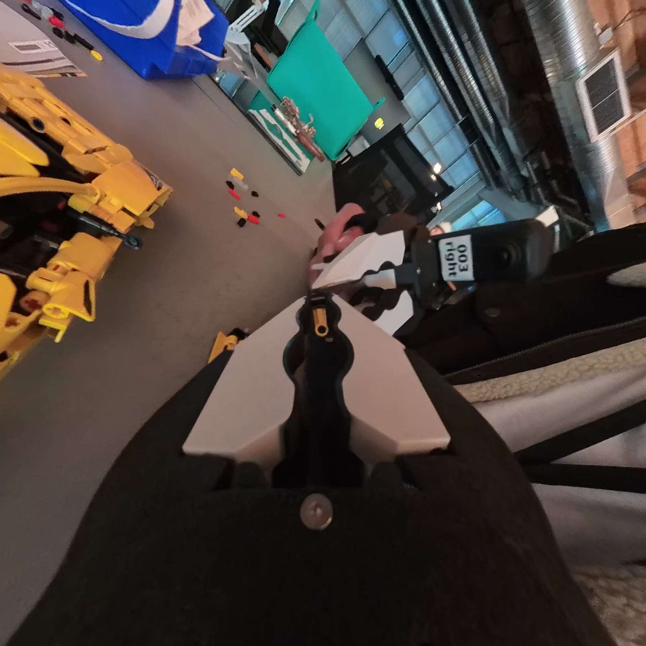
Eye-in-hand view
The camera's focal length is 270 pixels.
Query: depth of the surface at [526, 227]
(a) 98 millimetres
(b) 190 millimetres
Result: b
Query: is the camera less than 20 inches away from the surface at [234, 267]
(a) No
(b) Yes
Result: b
